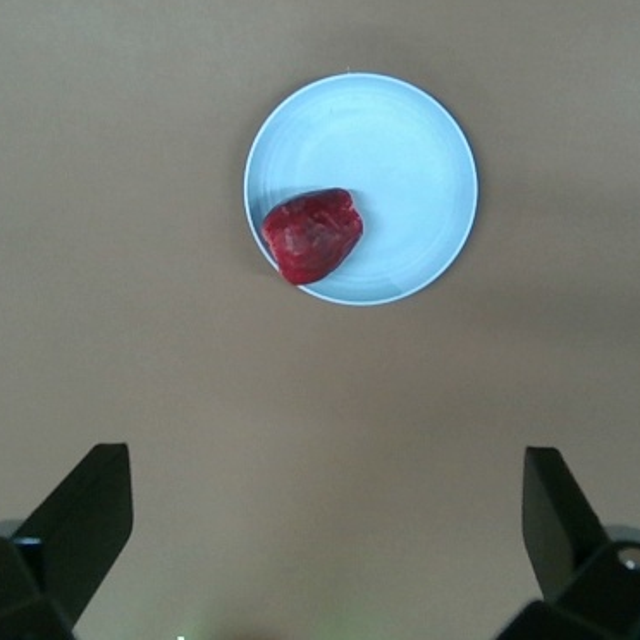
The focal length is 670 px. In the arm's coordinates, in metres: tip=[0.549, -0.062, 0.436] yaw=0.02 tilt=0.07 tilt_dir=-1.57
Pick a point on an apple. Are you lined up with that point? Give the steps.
Apple: at (313, 236)
Where the gripper would land: (356, 235)
Gap right in the image ≈ -0.032 m
Gap up in the image ≈ 0.004 m
Image right, in the arm's axes = (cos(yaw), sin(yaw)) = (cos(0.02), sin(0.02)) = (1.000, 0.020)
Image up, in the arm's axes = (-sin(yaw), cos(yaw)) = (-0.020, 1.000)
Move = gap right × image right + gap up × image up = -0.032 × (1.000, 0.020) + 0.004 × (-0.020, 1.000) = (-0.032, 0.003) m
Goal = tip + move = (0.549, -0.062) + (-0.032, 0.003) = (0.517, -0.059) m
Distance to move = √((-0.032)² + 0.003²) = 0.032 m
Lined up (within 0.02 m)? 0.032 ≥ 0.02, so no
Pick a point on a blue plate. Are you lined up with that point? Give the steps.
Blue plate: at (389, 150)
Where the gripper would land: (356, 235)
Gap right in the image ≈ 0.030 m
Gap up in the image ≈ 0.066 m
Image right, in the arm's axes = (cos(yaw), sin(yaw)) = (cos(0.02), sin(0.02)) = (1.000, 0.020)
Image up, in the arm's axes = (-sin(yaw), cos(yaw)) = (-0.020, 1.000)
Move = gap right × image right + gap up × image up = 0.030 × (1.000, 0.020) + 0.066 × (-0.020, 1.000) = (0.029, 0.067) m
Goal = tip + move = (0.549, -0.062) + (0.029, 0.067) = (0.578, 0.005) m
Distance to move = √(0.029² + 0.067²) = 0.073 m
Lined up (within 0.02 m)? 0.073 ≥ 0.02, so no
